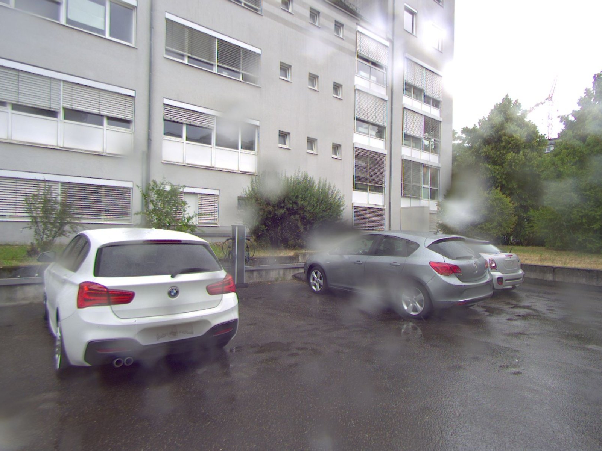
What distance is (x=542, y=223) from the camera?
56.9ft

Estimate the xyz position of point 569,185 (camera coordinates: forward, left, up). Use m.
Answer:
(16.48, -12.12, 1.72)

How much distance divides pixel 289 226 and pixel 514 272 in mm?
6607

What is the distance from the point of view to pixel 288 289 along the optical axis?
34.5 feet

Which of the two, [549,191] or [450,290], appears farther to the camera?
[549,191]

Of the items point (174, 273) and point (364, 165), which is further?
point (364, 165)

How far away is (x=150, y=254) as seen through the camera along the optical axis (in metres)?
3.93

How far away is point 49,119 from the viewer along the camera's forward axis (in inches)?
463

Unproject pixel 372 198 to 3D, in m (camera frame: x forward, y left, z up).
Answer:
(21.40, -4.16, 1.51)

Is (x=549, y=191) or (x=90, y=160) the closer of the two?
(x=90, y=160)

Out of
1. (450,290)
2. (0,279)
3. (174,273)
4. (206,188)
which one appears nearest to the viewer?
(174,273)

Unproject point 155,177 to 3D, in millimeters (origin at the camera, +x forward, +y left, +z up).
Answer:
(13616, 5272, 1669)

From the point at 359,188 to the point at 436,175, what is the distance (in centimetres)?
813

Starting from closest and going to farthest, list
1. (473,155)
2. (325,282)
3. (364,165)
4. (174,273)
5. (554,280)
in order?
(174,273), (325,282), (554,280), (364,165), (473,155)

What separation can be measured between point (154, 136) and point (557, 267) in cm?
1328

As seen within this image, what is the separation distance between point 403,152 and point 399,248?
17.4 metres

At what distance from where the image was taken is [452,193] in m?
21.0

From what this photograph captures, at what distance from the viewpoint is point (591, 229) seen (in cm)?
1633

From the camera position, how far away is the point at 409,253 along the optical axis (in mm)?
6554

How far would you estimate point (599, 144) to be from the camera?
15.8m

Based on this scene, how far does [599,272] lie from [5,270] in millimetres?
12476

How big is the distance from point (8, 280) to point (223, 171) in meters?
9.41

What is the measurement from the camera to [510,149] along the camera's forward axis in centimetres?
2974
